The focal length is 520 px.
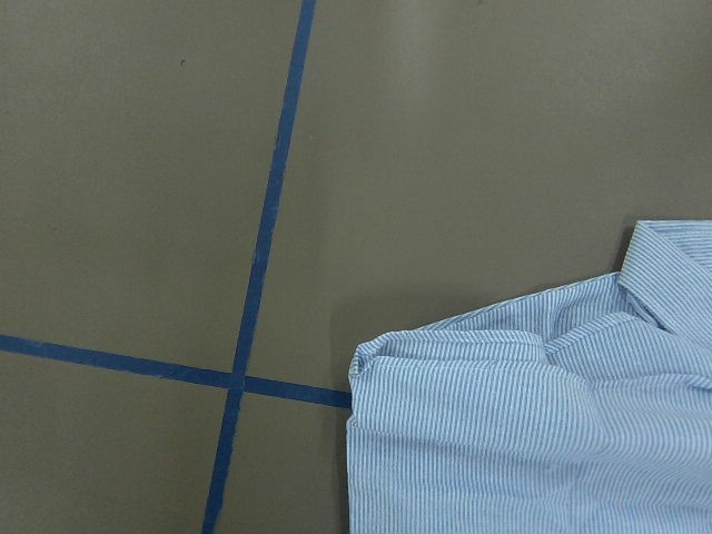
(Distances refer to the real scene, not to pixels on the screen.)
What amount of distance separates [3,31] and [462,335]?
1.268 ft

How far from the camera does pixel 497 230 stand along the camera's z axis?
0.34 metres

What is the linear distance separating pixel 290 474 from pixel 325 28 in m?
0.30

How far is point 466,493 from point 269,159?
0.24 m

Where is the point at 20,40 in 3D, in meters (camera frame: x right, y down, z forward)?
(-0.241, -0.165, 0.369)

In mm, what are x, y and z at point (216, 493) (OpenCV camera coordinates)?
(-86, 136, 316)

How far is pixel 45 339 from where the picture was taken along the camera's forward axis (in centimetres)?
33.4

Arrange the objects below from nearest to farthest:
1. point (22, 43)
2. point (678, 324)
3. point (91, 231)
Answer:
point (678, 324)
point (91, 231)
point (22, 43)

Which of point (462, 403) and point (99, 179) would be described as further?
point (99, 179)

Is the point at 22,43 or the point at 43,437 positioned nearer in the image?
the point at 43,437

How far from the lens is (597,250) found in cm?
33.2

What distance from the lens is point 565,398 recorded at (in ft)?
0.97

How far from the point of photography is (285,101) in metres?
0.35

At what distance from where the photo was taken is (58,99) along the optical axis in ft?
1.18

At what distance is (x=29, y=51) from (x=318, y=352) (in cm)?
29.8

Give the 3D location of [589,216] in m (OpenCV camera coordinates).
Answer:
(0.151, -0.035, 0.335)

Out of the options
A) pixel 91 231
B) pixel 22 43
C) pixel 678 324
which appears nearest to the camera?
pixel 678 324

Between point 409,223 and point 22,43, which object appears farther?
point 22,43

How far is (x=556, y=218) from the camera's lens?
1.102 feet

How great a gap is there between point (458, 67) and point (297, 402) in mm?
248

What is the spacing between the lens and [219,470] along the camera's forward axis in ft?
1.04

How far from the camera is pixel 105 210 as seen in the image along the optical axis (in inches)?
13.63

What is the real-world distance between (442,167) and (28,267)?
28.2cm
